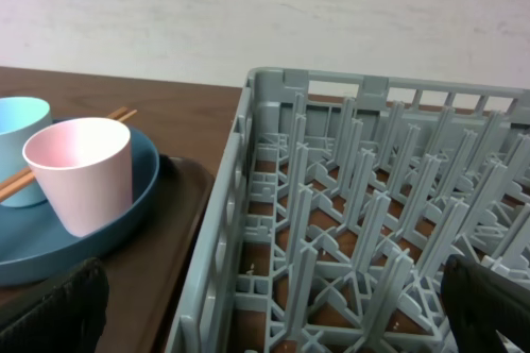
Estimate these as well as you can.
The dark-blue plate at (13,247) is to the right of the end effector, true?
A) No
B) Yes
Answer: A
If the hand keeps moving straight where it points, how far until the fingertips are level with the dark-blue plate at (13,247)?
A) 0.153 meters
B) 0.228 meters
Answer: A
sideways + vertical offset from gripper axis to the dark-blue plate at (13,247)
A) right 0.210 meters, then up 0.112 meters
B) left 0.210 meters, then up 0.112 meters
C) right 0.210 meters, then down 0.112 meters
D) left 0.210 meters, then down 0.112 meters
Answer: D
